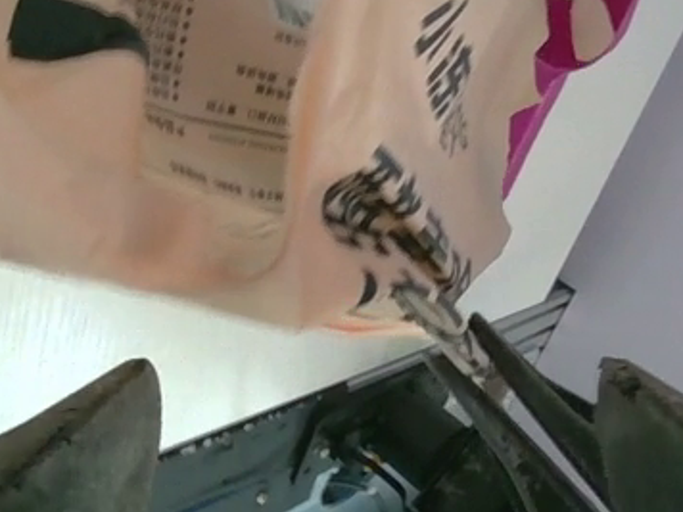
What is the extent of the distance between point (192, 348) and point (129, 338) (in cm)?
4.6

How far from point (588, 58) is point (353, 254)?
1.199 ft

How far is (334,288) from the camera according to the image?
6.20 inches

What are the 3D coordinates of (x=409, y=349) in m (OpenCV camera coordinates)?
(0.054, 0.074, 0.642)

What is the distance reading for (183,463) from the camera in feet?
1.60

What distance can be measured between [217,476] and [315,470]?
0.12 meters

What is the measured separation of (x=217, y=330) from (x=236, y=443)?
108 millimetres

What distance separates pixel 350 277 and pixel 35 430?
0.228ft

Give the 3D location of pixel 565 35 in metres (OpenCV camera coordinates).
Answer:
(0.133, -0.131, 0.485)

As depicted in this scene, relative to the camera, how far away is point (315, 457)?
61.8cm

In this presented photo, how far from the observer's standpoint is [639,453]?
12.4cm

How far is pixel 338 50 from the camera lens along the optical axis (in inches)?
5.62

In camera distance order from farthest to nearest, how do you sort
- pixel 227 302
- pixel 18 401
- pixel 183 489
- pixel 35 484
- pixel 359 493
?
pixel 359 493
pixel 183 489
pixel 18 401
pixel 227 302
pixel 35 484

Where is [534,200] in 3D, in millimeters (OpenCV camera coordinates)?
(158, -45, 669)

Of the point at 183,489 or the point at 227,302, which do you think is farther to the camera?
the point at 183,489

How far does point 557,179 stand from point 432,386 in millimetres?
200

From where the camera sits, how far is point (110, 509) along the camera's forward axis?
0.13m

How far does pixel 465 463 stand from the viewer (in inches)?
22.70

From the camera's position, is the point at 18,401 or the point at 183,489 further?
the point at 183,489

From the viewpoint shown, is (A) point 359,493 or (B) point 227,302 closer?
(B) point 227,302

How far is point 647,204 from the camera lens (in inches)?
32.14

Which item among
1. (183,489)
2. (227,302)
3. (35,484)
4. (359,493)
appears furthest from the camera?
(359,493)

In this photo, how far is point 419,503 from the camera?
584mm
